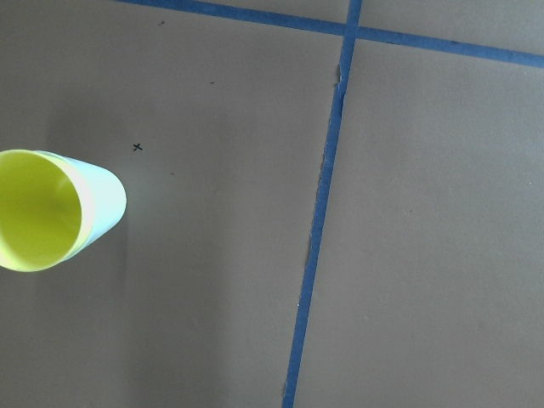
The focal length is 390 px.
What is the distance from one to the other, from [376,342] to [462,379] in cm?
8.6

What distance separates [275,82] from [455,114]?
15.5 centimetres

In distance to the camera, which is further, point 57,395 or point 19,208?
point 57,395

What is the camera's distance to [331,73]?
33.2cm

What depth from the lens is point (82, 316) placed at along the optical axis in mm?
351

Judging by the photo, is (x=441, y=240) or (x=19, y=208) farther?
(x=441, y=240)

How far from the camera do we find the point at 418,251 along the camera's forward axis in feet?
1.131

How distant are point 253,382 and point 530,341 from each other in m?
0.252

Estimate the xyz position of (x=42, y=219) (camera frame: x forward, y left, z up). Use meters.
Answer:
(0.316, 0.185, -0.014)

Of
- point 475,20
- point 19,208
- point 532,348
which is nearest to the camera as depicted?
point 19,208

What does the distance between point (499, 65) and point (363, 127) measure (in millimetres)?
125

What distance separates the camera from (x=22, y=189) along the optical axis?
29.1 cm

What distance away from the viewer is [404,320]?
35.0cm

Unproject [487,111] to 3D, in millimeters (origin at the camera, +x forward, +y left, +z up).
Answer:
(334, -183, 78)

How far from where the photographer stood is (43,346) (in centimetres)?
35.3

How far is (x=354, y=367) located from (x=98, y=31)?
0.367 metres

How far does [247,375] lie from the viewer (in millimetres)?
355

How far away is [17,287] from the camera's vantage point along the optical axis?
349 mm

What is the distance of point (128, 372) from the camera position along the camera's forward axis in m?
0.355

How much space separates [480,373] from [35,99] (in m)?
0.460

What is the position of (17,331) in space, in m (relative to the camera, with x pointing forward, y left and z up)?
(0.352, 0.230, -0.116)

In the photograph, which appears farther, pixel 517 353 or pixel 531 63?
pixel 517 353

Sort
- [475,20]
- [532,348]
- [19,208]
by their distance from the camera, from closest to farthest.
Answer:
1. [19,208]
2. [475,20]
3. [532,348]
